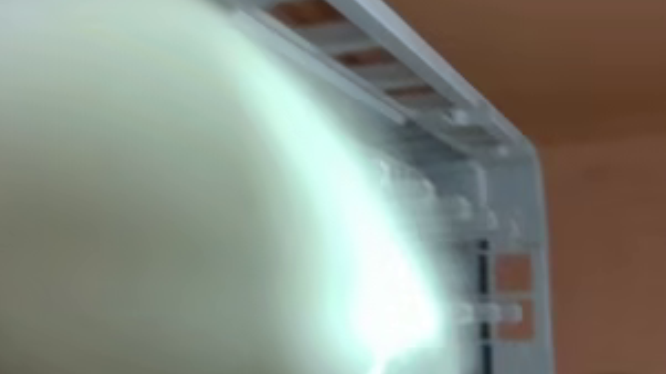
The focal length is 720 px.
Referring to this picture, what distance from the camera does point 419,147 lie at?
432 mm

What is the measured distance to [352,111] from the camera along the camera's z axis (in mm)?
364

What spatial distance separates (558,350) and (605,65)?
0.25 metres

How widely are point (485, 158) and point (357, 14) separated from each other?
237 mm

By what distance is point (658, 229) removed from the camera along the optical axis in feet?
1.91

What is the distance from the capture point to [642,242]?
58.7 centimetres

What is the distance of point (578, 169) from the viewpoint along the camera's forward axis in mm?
617

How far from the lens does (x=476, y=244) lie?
48.6cm

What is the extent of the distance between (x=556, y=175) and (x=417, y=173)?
0.22 m

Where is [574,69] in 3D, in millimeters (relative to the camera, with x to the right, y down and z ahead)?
(168, -82, 488)

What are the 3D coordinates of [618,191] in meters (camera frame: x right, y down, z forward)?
(0.244, 0.004, 0.601)

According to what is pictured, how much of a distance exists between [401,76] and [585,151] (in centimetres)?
34.2

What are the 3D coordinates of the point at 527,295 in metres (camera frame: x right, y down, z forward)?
(0.135, 0.074, 0.493)

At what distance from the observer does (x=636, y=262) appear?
58.7 cm

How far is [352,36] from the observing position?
0.928 feet

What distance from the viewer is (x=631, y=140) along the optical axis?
1.959 ft
